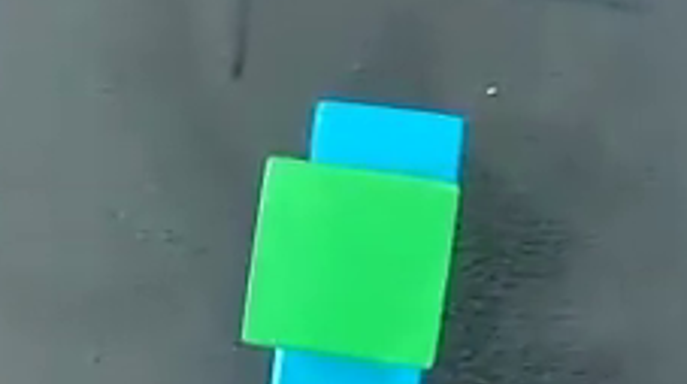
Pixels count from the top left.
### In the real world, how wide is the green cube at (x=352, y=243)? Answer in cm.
Close to 3.0 cm.

